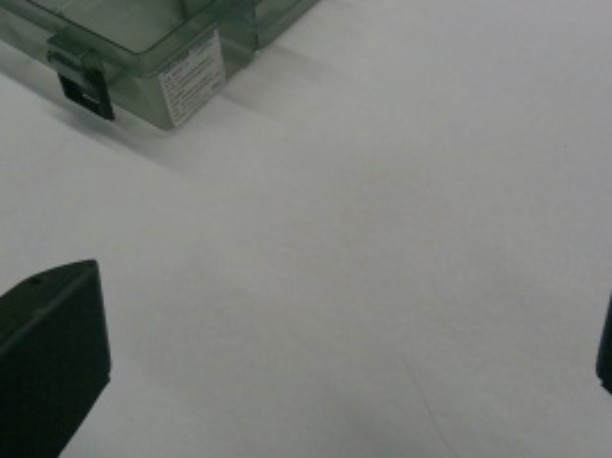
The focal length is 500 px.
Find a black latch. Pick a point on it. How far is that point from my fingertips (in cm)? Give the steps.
Where the fingertips would meet: at (342, 284), depth ≈ 11.2 cm
Black latch: at (79, 65), depth ≈ 19.5 cm
Ahead = object depth − fingertip depth = 19.5 − 11.2 = 8.3 cm
Right of the fingertips ≈ -9.6 cm
Down from the fingertips ≈ -8.1 cm
Total distance = √(ahead² + right² + down²) = √(8.3² + (-9.6)² + (-8.1)²) = 15.1 cm
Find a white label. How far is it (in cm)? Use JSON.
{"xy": [194, 77], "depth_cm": 20.7}
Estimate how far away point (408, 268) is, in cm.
18.2
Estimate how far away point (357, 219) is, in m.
0.19
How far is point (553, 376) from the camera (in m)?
0.16
